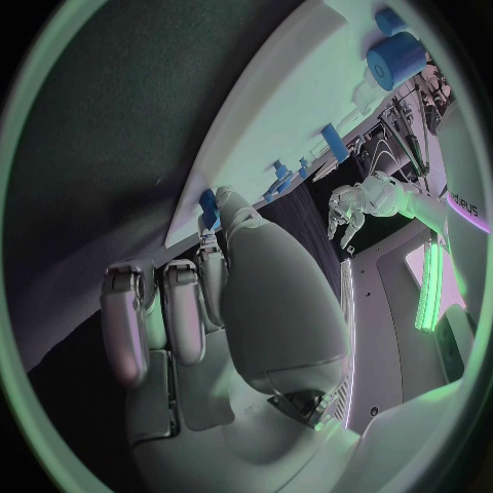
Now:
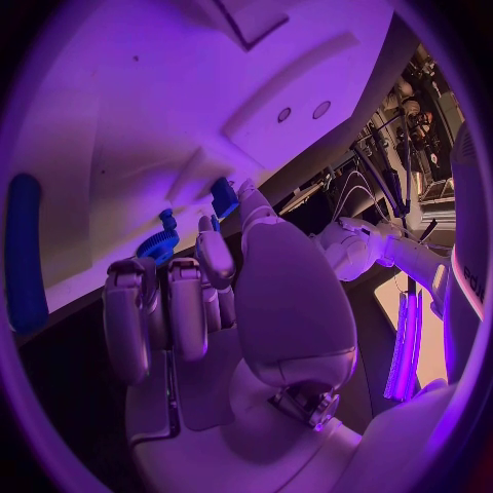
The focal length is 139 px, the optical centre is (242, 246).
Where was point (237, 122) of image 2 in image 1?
[340, 125]
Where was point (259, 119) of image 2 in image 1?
[346, 124]
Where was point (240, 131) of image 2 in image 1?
[340, 129]
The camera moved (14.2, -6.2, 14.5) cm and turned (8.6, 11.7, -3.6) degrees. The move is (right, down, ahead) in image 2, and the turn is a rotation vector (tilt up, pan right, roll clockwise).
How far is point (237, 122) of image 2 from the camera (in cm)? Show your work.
In image 1: (340, 125)
Lens distortion: too large to triangulate
Depth by eye ≈ 7.8 cm
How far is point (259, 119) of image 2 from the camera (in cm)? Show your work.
In image 1: (346, 124)
Lens distortion: too large to triangulate
Depth by eye ≈ 8.0 cm
